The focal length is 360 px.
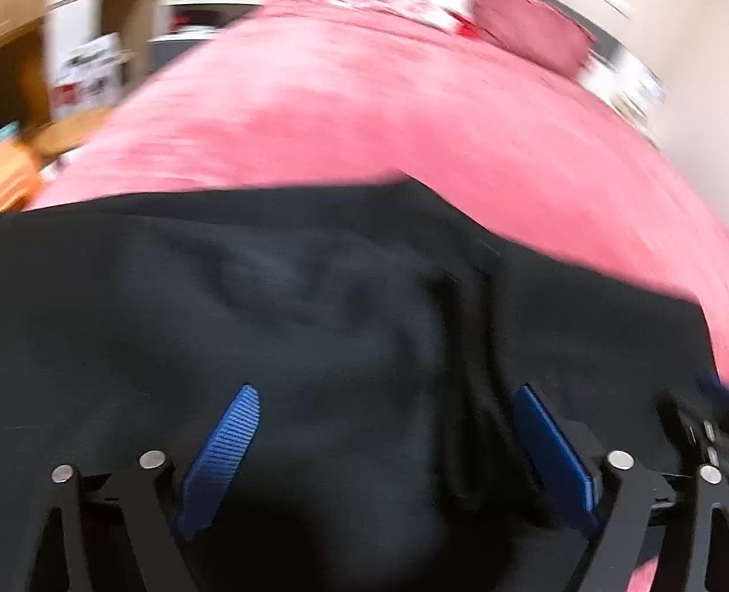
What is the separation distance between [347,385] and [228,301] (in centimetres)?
6.4

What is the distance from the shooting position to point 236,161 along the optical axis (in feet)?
0.792

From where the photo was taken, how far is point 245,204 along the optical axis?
0.186 m

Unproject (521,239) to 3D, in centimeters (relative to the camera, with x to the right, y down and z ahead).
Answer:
(12.4, -4.5, 26.0)

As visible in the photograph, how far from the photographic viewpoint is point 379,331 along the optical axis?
0.533ft

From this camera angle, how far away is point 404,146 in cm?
30.3

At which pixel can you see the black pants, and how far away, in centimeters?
(295, 346), 14.8 centimeters

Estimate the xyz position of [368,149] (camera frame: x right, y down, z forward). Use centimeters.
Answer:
(0.2, -12.4, 28.5)

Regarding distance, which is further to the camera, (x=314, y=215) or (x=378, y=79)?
(x=378, y=79)

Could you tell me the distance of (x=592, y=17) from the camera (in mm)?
1208

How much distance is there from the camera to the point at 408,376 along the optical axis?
15.2 cm

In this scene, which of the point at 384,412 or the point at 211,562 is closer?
the point at 211,562

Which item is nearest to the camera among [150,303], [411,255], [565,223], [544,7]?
[150,303]

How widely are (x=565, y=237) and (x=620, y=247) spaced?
3.74 inches

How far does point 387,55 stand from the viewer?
0.516 meters

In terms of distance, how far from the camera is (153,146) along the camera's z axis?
0.239m

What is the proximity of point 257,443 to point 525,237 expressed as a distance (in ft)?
0.797

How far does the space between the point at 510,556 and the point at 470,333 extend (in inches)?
4.16
